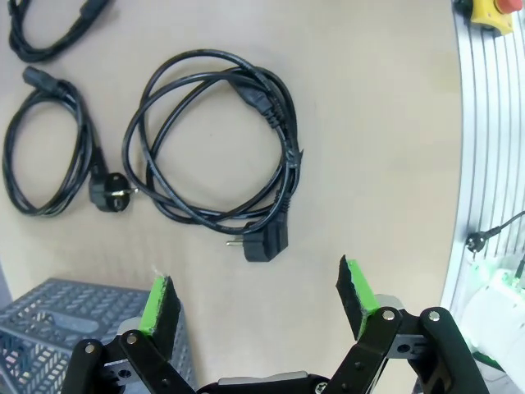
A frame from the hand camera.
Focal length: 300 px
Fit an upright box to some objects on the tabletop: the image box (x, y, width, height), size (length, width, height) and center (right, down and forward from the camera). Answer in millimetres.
- black power cable: [2, 66, 130, 151]; [187, 165, 31]; [-235, -33, 259] mm
- black power cable: [122, 49, 180, 212]; [170, 158, 32]; [-41, -43, 252] mm

